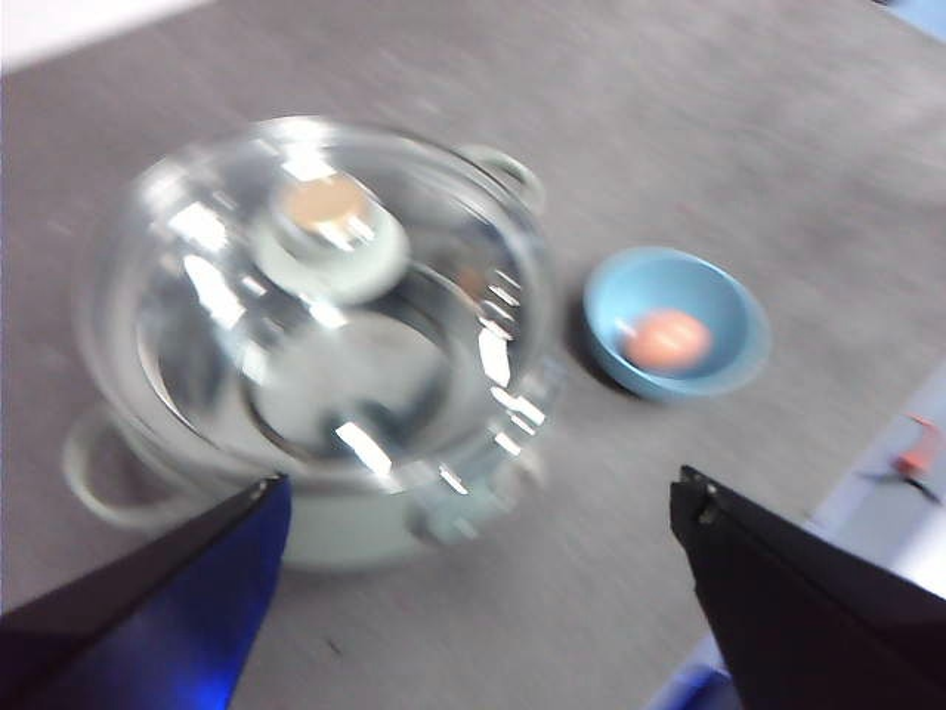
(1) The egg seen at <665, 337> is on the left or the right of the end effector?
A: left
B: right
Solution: B
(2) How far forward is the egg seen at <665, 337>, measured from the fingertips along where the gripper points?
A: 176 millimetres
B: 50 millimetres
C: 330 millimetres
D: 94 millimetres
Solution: C
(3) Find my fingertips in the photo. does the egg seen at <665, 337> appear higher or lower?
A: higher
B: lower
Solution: A
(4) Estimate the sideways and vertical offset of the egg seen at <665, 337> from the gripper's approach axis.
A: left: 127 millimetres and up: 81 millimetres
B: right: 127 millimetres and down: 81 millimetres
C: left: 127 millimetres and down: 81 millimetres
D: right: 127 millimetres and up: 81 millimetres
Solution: B
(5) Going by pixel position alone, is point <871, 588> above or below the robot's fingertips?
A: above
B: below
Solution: B
